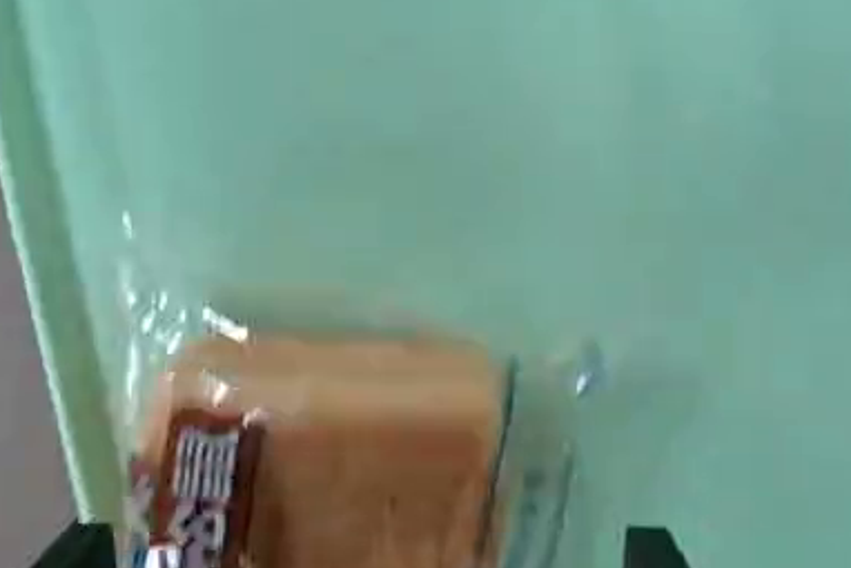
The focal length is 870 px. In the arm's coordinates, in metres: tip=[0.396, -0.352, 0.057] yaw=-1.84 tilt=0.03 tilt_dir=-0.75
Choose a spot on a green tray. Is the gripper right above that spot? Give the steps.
Green tray: pixel (691, 41)
Where the gripper would land: (377, 515)
Offset right in the image: about 0.072 m
Offset up in the image: about 0.096 m
Image right, in the arm's axes = (cos(yaw), sin(yaw)) = (cos(-1.84), sin(-1.84)) = (-0.266, -0.964)
Image up, in the arm's axes = (-sin(yaw), cos(yaw)) = (0.964, -0.266)
Move = offset right * image right + offset up * image up = 0.072 * (-0.266, -0.964) + 0.096 * (0.964, -0.266) = (0.073, -0.095) m
New position = tip + move = (0.396, -0.352) + (0.073, -0.095) = (0.469, -0.447) m
Length of the move = sqrt(0.073^2 + (-0.095)^2) = 0.120 m
Lined up (within 0.02 m)? 0.120 >= 0.02, so no
